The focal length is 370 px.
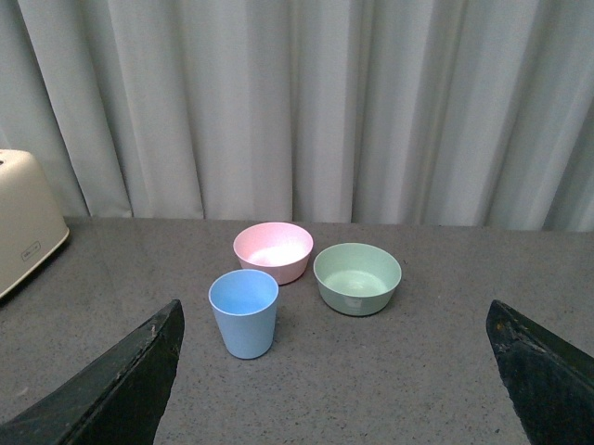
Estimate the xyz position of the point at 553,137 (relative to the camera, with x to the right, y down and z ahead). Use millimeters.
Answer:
(430, -150, 614)

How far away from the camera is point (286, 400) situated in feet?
1.259

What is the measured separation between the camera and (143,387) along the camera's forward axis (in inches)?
3.08

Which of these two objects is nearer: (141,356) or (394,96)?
(141,356)

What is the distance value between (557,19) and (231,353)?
2.178ft

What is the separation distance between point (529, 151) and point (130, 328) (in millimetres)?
707

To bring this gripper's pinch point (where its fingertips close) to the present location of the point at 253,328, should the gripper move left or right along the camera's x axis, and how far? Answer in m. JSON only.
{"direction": "left", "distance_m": 0.055}

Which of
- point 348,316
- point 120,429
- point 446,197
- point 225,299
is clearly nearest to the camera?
point 120,429

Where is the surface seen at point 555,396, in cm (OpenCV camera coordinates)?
(5.4, 3.5, 7.6)

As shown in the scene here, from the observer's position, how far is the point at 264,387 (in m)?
0.397

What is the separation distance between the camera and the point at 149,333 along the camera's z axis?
8.3cm

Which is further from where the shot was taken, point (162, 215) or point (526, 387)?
point (162, 215)

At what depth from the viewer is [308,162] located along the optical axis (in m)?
0.670

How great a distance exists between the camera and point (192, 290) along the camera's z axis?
53.6 cm

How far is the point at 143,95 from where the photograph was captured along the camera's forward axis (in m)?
0.570

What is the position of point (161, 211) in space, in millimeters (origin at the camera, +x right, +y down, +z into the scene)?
(-263, -29, 711)

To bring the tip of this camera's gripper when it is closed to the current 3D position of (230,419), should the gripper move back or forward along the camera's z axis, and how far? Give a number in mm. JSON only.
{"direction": "forward", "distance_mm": 265}

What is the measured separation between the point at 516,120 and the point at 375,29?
0.967ft

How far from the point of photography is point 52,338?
18.07 inches

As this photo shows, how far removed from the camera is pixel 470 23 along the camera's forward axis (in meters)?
0.563

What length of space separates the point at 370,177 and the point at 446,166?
0.143m

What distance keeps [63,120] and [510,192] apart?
0.802 meters

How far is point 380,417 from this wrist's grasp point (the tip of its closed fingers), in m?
0.324

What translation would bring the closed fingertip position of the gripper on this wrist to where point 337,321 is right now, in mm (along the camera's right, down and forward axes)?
(44, 100, 381)

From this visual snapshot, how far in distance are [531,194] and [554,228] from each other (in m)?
0.109

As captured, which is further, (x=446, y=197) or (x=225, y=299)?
(x=446, y=197)

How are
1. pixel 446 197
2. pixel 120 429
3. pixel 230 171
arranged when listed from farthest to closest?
pixel 446 197 > pixel 230 171 > pixel 120 429
